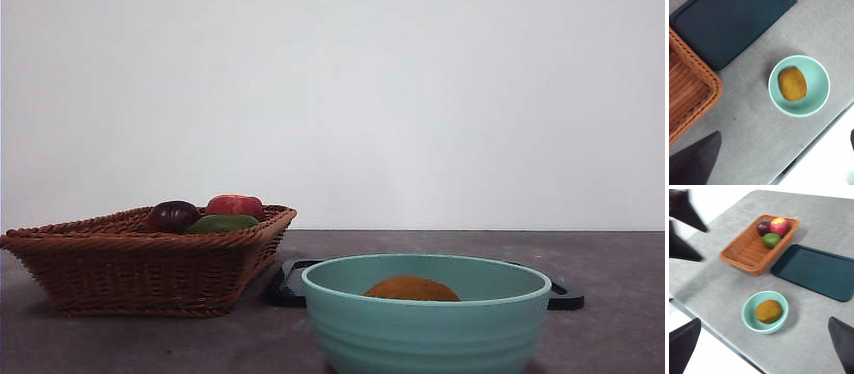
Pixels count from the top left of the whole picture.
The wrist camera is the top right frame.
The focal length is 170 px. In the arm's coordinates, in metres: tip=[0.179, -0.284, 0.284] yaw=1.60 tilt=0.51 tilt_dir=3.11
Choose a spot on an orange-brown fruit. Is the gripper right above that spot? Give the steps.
Orange-brown fruit: at (792, 83)
Going straight down, the gripper lands at: (783, 123)
Offset right in the image ≈ 0.017 m
Offset up in the image ≈ 0.081 m
Image right, in the arm's axes = (cos(yaw), sin(yaw)) = (cos(1.60), sin(1.60)) = (-0.029, 1.000)
Image up, in the arm's axes = (-sin(yaw), cos(yaw)) = (-1.000, -0.029)
Move = offset right × image right + offset up × image up = 0.017 × (-0.029, 1.000) + 0.081 × (-1.000, -0.029) = (-0.081, 0.015) m
Goal = tip + move = (0.179, -0.284) + (-0.081, 0.015) = (0.098, -0.269) m
Distance to move = √((-0.081)² + 0.015²) = 0.082 m
Lined up (within 0.02 m)? 0.082 ≥ 0.02, so no
